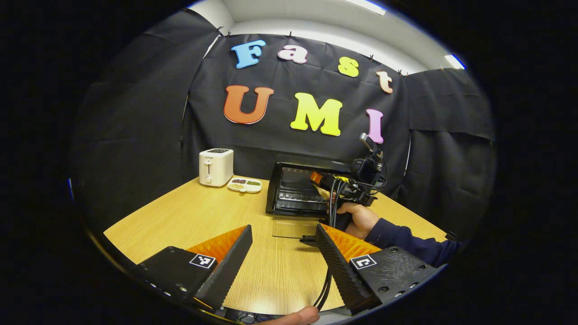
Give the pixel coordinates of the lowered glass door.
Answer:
[293,227]

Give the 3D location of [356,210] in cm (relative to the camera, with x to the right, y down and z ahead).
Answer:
(14.5, 10.6, 26.5)

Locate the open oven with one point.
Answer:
[293,189]

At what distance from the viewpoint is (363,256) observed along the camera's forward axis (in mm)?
68

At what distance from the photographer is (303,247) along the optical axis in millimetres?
290

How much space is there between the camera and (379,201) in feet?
2.028

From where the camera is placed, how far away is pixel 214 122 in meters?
0.770

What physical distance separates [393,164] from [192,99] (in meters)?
1.530

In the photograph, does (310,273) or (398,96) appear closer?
(310,273)

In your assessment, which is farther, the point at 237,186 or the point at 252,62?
the point at 252,62

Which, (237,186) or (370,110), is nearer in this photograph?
(237,186)

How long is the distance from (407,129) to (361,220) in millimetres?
1116

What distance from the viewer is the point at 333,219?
0.259 meters

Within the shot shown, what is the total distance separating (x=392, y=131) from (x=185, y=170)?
152.8 centimetres

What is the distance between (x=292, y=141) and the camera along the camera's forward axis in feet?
2.820

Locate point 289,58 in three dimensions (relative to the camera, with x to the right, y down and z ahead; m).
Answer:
(0.014, -0.873, 0.750)

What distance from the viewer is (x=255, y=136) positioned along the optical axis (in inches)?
32.56

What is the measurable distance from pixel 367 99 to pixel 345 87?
19.6cm

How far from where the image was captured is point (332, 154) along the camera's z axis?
896 mm
